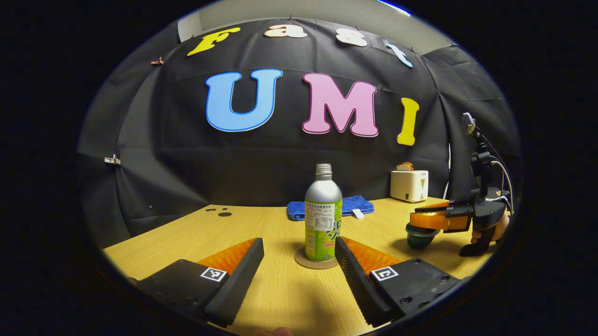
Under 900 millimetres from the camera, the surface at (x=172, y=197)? yep
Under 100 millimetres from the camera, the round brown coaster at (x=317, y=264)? nope
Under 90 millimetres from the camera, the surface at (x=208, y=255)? nope
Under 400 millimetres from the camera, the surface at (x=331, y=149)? nope
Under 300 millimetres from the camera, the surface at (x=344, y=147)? nope
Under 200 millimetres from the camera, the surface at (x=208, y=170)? nope
